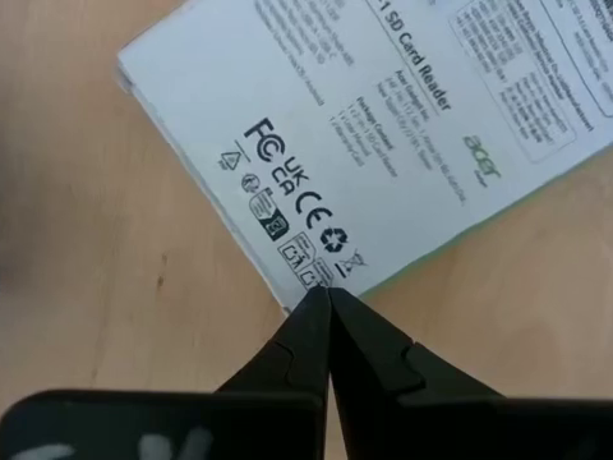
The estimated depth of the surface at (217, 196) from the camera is 3.9 inches.
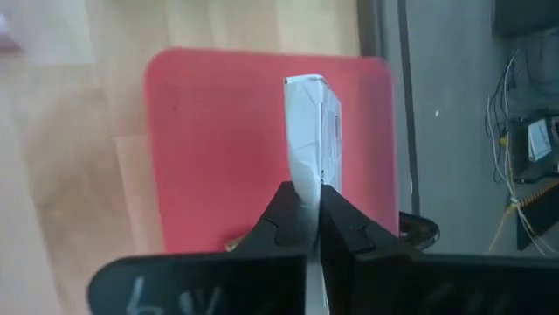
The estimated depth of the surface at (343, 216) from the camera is 3.1 inches.
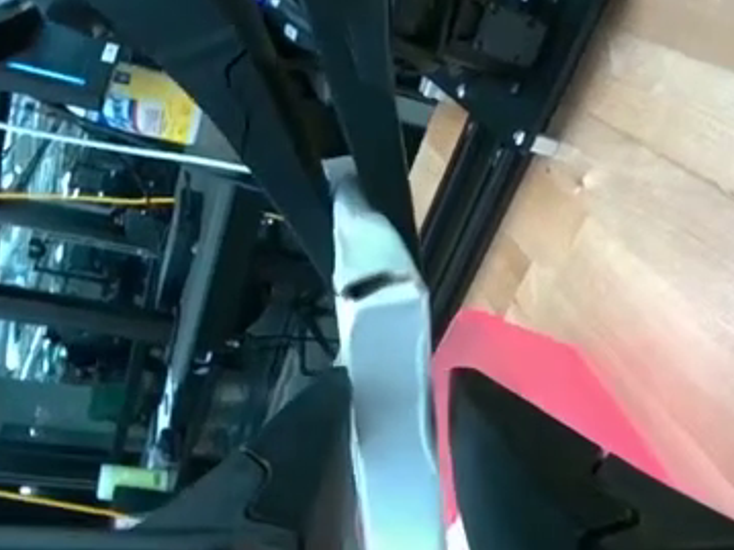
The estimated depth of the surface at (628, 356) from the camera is 13.5 inches.
